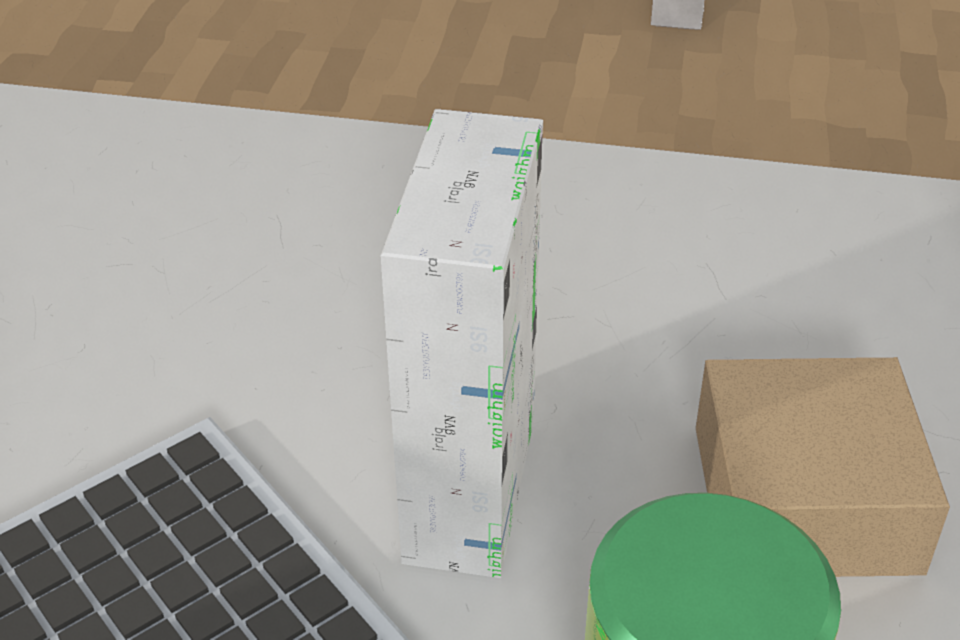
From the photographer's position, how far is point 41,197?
0.728 meters

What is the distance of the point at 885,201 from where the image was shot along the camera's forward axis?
72.3 centimetres

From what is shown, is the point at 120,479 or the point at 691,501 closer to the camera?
the point at 691,501

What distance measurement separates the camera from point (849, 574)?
539 millimetres

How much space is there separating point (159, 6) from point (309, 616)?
191.5 centimetres

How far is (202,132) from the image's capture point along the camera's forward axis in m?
0.773

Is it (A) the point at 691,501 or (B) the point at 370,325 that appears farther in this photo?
(B) the point at 370,325

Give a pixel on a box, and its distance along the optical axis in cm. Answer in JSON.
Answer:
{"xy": [463, 337], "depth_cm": 45.7}

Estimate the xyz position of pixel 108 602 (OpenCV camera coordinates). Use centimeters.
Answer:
(-14.0, 10.6, 51.6)

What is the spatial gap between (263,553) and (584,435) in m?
0.152

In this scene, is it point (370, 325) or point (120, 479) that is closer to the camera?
point (120, 479)

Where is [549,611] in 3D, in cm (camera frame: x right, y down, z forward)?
(2.7, 11.3, 52.9)

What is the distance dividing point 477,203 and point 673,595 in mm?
145

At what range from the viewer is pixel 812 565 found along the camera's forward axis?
1.339 feet

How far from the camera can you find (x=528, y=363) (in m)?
0.549

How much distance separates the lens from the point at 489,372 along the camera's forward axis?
46.6cm

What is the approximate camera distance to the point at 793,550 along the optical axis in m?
0.412

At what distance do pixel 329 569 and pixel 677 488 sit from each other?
0.151 metres
